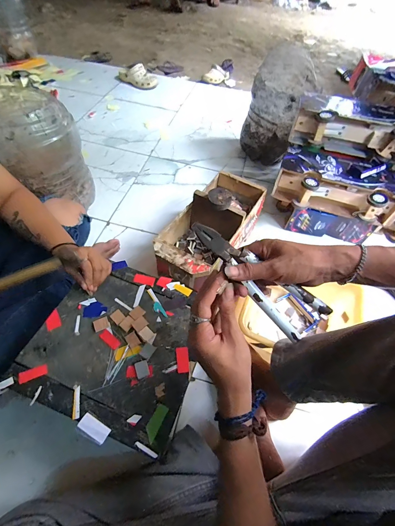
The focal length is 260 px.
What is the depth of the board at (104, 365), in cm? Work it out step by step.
Edge pixels: (16, 358), (172, 433)
Actual span ≈ 30.7 cm
Apparent span = √((172 − 16)² + (433 − 358)²) = 173 px
Distance = focal length × actual span ÷ apparent span = 260 × 30.7 ÷ 173 = 46.1 cm
